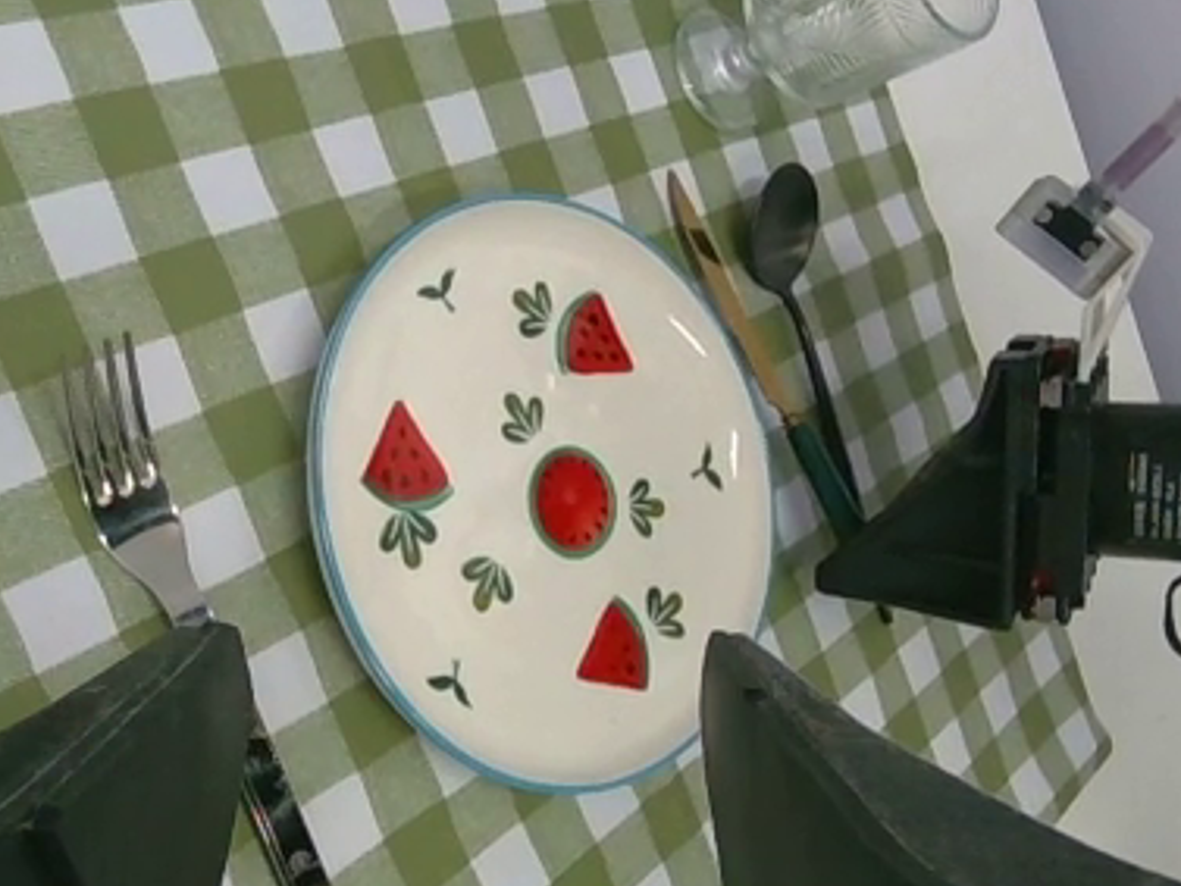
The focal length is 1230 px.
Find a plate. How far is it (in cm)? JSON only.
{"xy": [540, 493], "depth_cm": 42.9}
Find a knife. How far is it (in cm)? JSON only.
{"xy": [693, 236], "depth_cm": 50.3}
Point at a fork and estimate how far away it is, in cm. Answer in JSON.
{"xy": [114, 461], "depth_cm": 34.1}
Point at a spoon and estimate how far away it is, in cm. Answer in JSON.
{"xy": [790, 205], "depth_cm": 52.4}
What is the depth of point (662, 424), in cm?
46.9
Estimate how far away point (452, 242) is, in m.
0.411
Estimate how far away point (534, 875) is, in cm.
41.6
